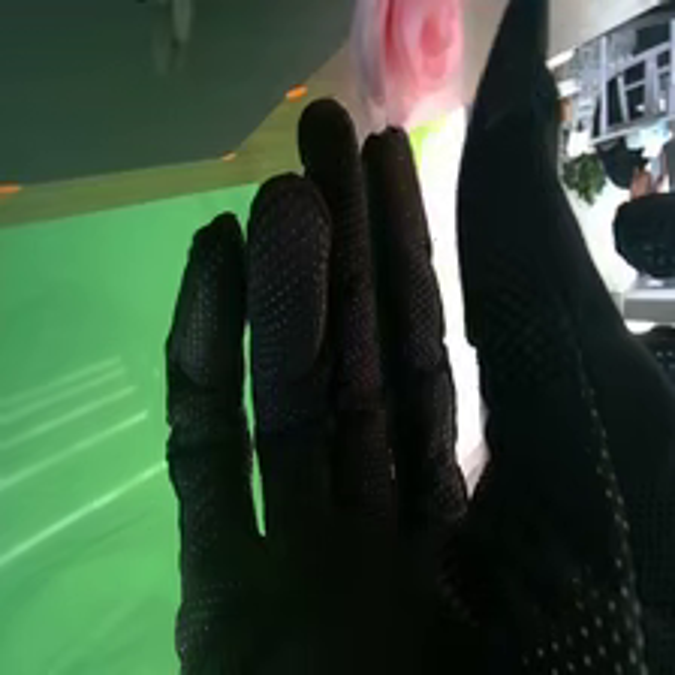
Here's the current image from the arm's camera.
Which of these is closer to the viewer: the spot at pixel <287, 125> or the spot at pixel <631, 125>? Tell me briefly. Going with the spot at pixel <287, 125>.
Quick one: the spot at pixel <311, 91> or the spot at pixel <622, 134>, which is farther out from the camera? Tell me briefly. The spot at pixel <622, 134> is further away.
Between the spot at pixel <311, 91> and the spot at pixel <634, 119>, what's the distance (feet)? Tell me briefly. Around 9.5 feet, point to point.
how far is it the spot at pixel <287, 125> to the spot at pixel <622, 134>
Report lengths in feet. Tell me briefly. 9.5 feet or so.
